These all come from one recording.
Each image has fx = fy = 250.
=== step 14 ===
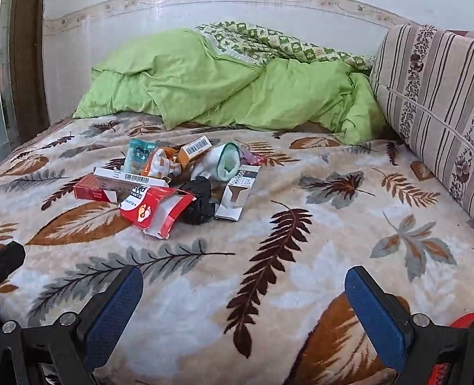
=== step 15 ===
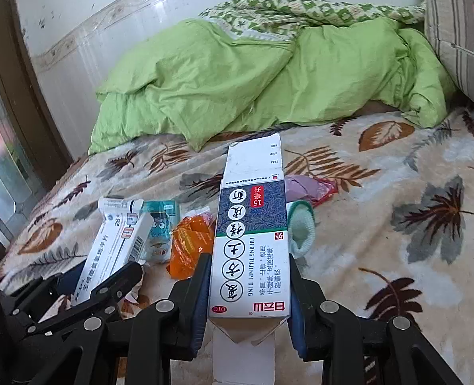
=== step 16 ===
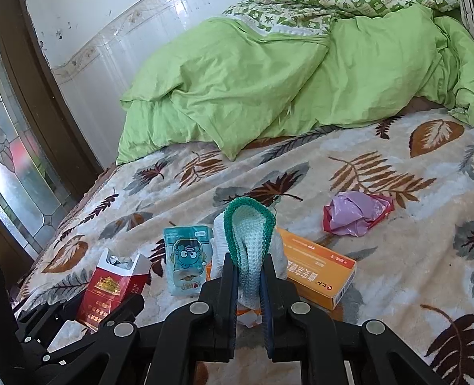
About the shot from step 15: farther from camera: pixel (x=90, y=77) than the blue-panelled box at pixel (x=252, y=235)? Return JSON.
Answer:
{"answer": true}
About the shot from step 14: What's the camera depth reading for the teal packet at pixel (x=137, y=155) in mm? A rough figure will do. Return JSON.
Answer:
{"answer_mm": 412}
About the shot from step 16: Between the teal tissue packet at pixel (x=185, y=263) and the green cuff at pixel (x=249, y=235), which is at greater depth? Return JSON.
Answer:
{"answer": "teal tissue packet"}
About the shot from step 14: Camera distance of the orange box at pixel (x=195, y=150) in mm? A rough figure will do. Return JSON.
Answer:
{"answer_mm": 365}
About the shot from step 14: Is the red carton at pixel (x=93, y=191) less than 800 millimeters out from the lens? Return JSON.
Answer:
{"answer": true}
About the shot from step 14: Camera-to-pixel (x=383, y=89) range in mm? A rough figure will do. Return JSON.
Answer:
{"answer_mm": 622}
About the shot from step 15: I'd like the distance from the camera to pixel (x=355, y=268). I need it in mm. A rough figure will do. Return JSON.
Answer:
{"answer_mm": 223}
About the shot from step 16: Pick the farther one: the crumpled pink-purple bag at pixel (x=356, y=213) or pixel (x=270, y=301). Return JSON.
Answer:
{"answer": "crumpled pink-purple bag at pixel (x=356, y=213)"}
